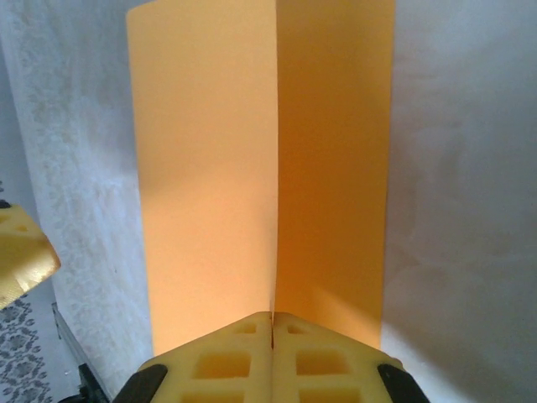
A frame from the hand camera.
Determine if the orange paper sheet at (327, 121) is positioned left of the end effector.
No
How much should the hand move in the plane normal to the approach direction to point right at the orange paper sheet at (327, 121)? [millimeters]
Right by 16 millimeters, up by 53 millimeters
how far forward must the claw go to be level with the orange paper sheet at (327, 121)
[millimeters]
Approx. 24 millimeters
